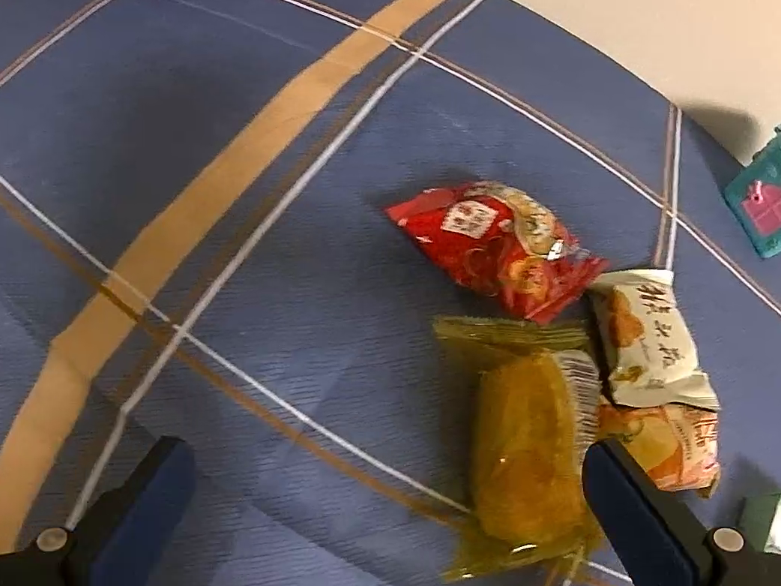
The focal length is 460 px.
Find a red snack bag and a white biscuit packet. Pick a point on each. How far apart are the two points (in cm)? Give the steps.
Red snack bag: at (486, 232), depth: about 18.8 cm
White biscuit packet: at (648, 341), depth: about 19.3 cm
Offset across the image: about 9.5 cm
Depth offset = 19.3 - 18.8 = 0.5 cm
Total distance = sqrt(offset across the image^2 + depth offset^2) = sqrt(9.5^2 + 0.5^2) = 9.5 cm
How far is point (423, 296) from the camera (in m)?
0.205
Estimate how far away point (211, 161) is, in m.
0.208
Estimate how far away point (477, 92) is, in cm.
26.3
